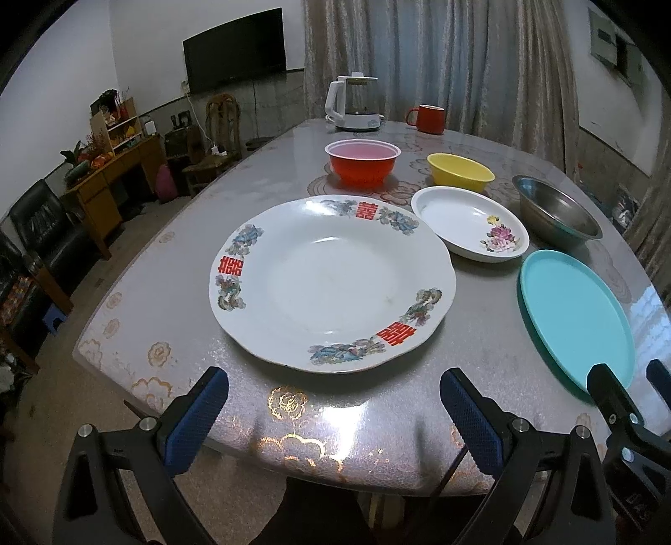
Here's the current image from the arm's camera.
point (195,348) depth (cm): 19.1
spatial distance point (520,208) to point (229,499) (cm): 112.1
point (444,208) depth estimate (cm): 30.6
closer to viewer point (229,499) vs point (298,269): point (298,269)
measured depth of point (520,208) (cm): 31.0
